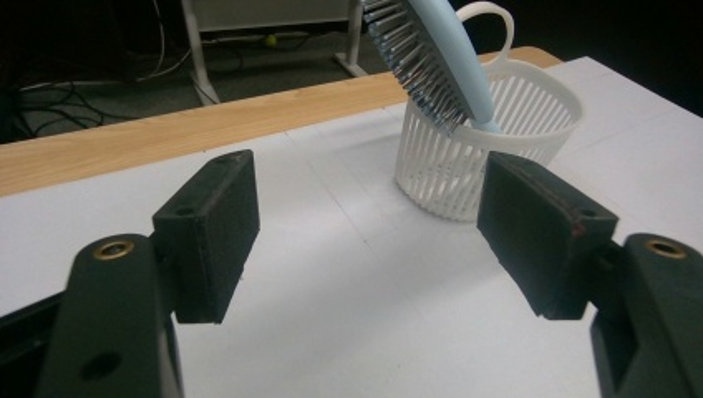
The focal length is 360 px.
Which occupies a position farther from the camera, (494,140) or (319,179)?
(319,179)

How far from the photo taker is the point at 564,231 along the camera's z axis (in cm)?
7.6

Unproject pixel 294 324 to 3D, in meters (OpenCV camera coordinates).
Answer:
(-0.036, 0.078, 0.226)

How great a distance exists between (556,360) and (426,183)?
0.484ft

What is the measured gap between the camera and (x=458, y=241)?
288mm

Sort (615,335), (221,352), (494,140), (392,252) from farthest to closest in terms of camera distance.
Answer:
(392,252) → (494,140) → (221,352) → (615,335)

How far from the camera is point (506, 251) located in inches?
3.89

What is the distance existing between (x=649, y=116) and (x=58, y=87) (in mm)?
1935

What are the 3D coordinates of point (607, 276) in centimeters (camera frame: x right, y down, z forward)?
(5.2, 1.6, 7.3)

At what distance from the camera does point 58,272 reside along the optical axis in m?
0.230

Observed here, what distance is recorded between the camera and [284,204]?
0.294 meters

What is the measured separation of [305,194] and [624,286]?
254 mm

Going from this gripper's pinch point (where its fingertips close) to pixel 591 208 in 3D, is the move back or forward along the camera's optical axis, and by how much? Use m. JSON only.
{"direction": "back", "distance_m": 0.032}

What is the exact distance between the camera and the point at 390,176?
333 millimetres

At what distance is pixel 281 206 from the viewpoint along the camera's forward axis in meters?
0.292

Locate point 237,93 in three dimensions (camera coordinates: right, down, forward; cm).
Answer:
(-50.6, -46.9, 159.2)

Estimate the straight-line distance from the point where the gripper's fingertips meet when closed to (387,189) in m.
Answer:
0.214

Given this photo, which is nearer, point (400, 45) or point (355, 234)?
point (400, 45)

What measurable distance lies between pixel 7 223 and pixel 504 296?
1.168 ft

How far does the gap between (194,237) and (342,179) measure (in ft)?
0.823

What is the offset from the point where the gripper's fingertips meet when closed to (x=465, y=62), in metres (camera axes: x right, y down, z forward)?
(0.054, -0.067, 0.079)

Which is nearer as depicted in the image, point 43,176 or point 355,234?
point 355,234

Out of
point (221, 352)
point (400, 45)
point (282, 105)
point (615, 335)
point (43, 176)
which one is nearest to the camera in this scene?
point (615, 335)

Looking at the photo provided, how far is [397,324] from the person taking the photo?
0.770 feet

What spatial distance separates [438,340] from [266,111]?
305mm

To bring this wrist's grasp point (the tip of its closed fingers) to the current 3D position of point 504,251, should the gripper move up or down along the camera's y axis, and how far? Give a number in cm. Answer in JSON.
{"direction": "down", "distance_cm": 1.9}

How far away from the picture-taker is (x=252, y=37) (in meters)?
1.930
